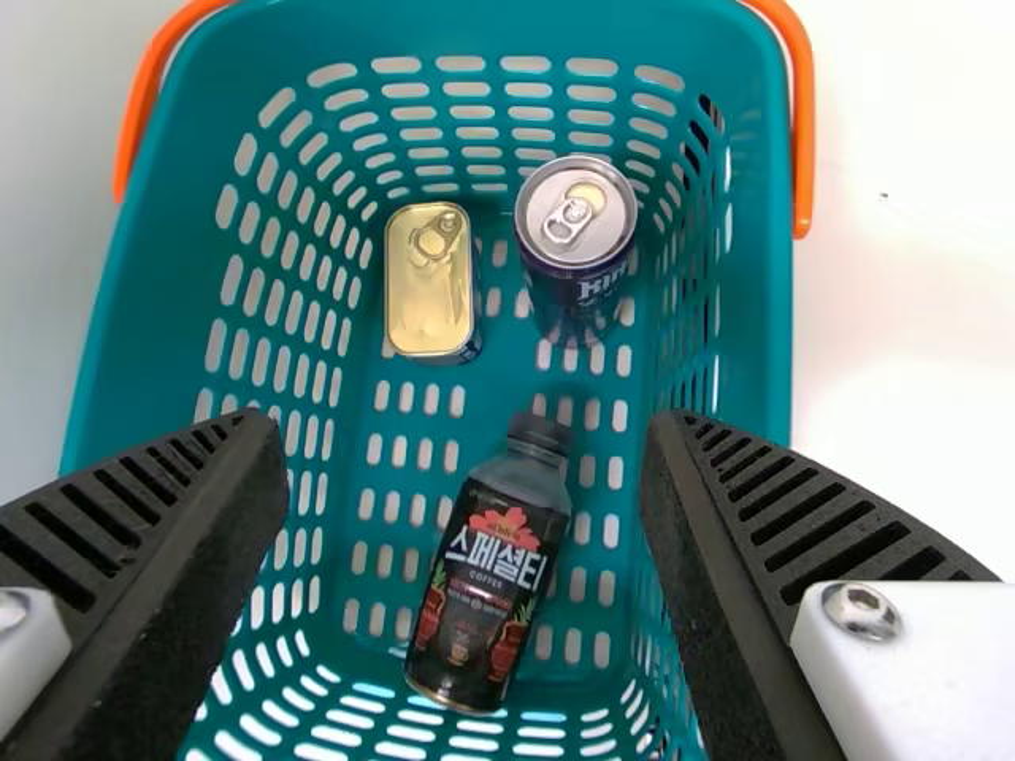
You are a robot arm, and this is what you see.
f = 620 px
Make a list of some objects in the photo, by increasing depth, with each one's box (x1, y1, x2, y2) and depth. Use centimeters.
1. dark soda can: [514, 155, 638, 346]; 27.7 cm
2. teal plastic basket: [63, 0, 793, 761]; 31.1 cm
3. dark soda can: [404, 415, 571, 713]; 33.2 cm
4. gold sardine tin: [385, 203, 481, 363]; 38.9 cm

